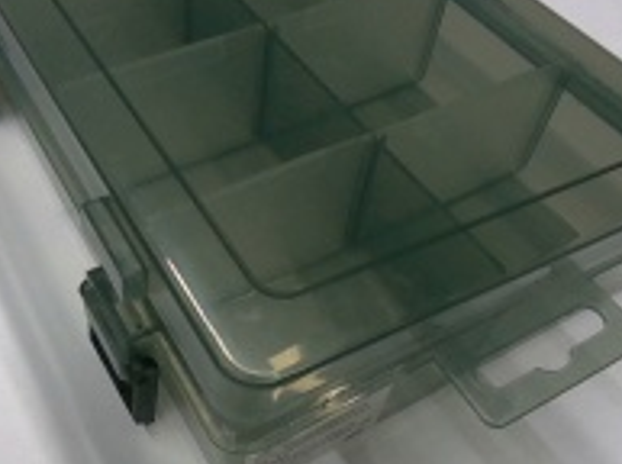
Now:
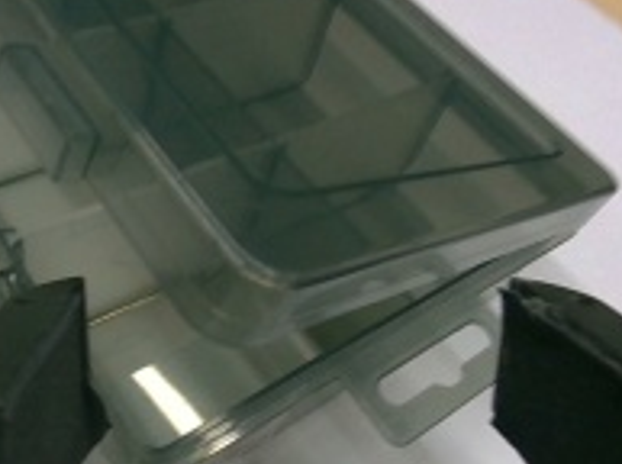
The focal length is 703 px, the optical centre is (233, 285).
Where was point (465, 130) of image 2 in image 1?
[585, 113]
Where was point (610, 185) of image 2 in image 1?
out of view
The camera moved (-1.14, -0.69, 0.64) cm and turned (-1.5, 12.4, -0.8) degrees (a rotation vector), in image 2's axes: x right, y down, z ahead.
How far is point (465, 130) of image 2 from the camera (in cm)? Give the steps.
Same point in image 1: (585, 113)
Lens distortion: small
With the camera's turn undone = (585, 113) rotated by (1.5, -12.4, 0.8) degrees = (415, 111)
Disparity in x = 415 - 465 = -50 px
Pixels from centre = 415 - 233 = 182 px
Depth = (focal length · move right - pixels from centre · move ahead) / disparity = (703 · (-1.14) - 182 · 0.64) / (-50) = (-801.42 - 116.48) / (-50) = -917.9 / (-50) = 18.4 cm
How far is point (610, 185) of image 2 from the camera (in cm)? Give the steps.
Same point in image 1: out of view, so can't triangulate
Depth ≈ 16.7 cm
